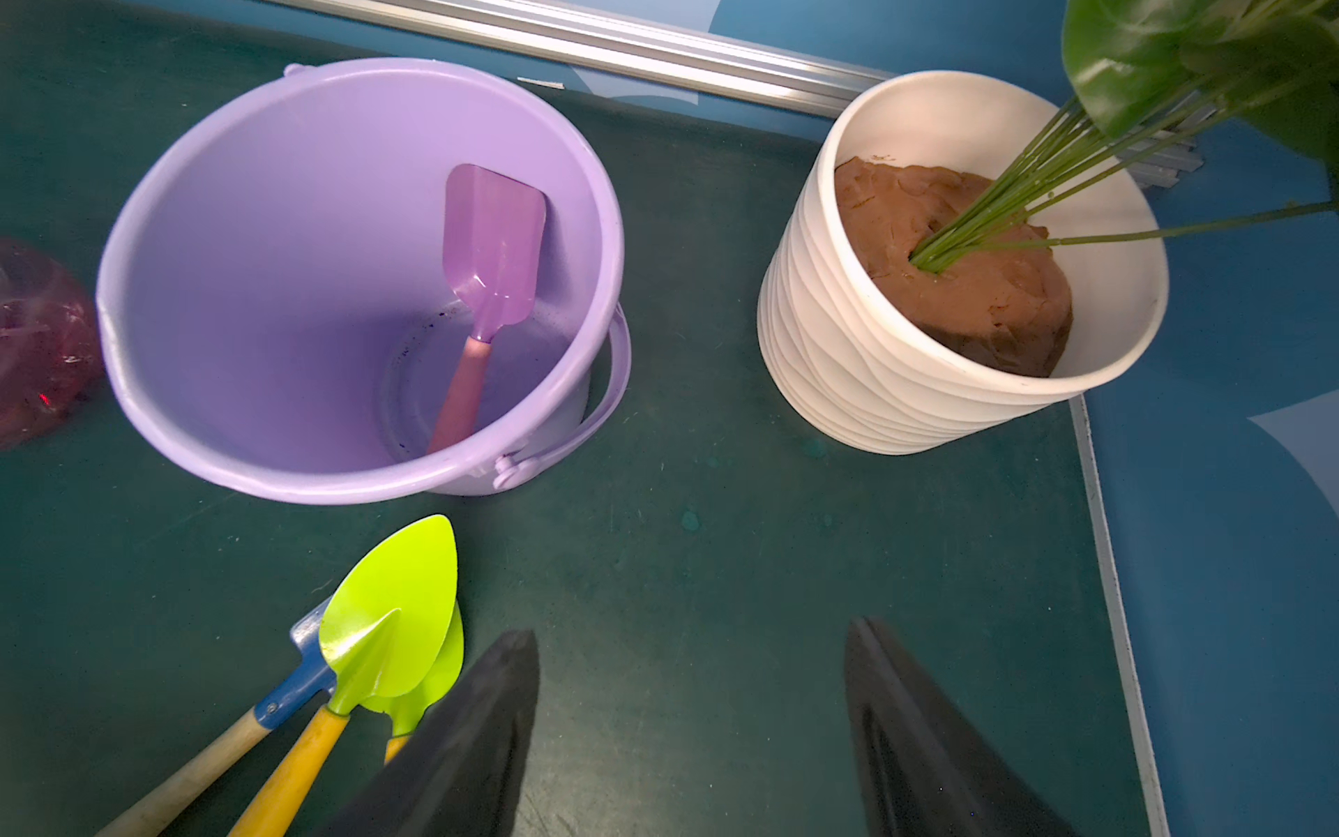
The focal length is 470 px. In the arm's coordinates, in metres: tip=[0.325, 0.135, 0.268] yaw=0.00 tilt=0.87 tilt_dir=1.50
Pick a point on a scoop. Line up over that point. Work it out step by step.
Scoop: at (495, 207)
Spot straight below the gripper: (644, 625)
Offset right in the picture ≈ -0.104 m
Offset up in the picture ≈ 0.220 m
Picture right, in the arm's axes = (cos(yaw), sin(yaw)) = (cos(0.00), sin(0.00)) = (1.000, 0.000)
Picture up, in the arm's axes = (-sin(yaw), cos(yaw)) = (0.000, 1.000)
Move = offset right · picture right + offset up · picture up = -0.104 · (1.000, 0.000) + 0.220 · (0.000, 1.000) = (-0.104, 0.220) m
Target = tip + move = (0.325, 0.135) + (-0.104, 0.220) = (0.221, 0.355) m
Distance to move = √((-0.104)² + 0.220²) = 0.243 m
Lined up before moving (within 0.02 m)? 0.243 ≥ 0.02, so no
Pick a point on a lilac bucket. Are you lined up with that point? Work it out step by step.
Lilac bucket: at (286, 321)
Spot straight below the gripper: (644, 625)
Offset right in the picture ≈ -0.219 m
Offset up in the picture ≈ 0.151 m
Picture right, in the arm's axes = (cos(yaw), sin(yaw)) = (cos(0.00), sin(0.00)) = (1.000, 0.000)
Picture up, in the arm's axes = (-sin(yaw), cos(yaw)) = (0.000, 1.000)
Move = offset right · picture right + offset up · picture up = -0.219 · (1.000, 0.000) + 0.151 · (0.000, 1.000) = (-0.219, 0.151) m
Target = tip + move = (0.325, 0.135) + (-0.219, 0.151) = (0.106, 0.286) m
Distance to move = √((-0.219)² + 0.151²) = 0.266 m
Lined up (within 0.02 m)? 0.266 ≥ 0.02, so no
